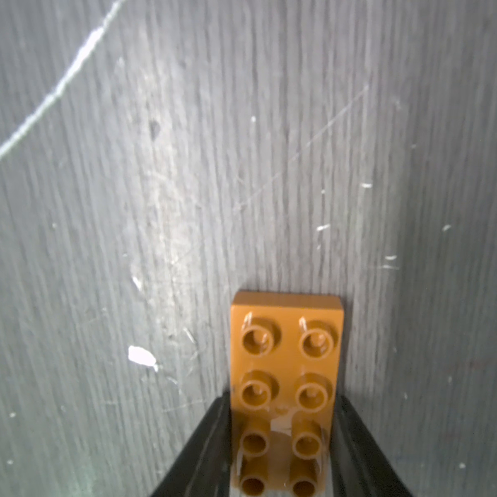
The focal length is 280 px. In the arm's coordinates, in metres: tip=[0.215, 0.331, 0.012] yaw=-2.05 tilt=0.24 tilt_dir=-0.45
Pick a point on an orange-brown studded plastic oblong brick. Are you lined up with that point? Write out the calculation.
Orange-brown studded plastic oblong brick: at (286, 344)
Going straight down, the gripper lands at: (292, 408)
Offset right in the picture ≈ -0.001 m
Offset up in the picture ≈ 0.029 m
Picture right, in the arm's axes = (cos(yaw), sin(yaw)) = (cos(-2.05), sin(-2.05)) = (-0.461, -0.887)
Picture up, in the arm's axes = (-sin(yaw), cos(yaw)) = (0.887, -0.461)
Move = offset right × picture right + offset up × picture up = -0.001 × (-0.461, -0.887) + 0.029 × (0.887, -0.461) = (0.026, -0.012) m
Goal = tip + move = (0.215, 0.331) + (0.026, -0.012) = (0.241, 0.319) m
Distance to move = √(0.026² + (-0.012)²) = 0.029 m
Lined up (within 0.02 m)? 0.029 ≥ 0.02, so no
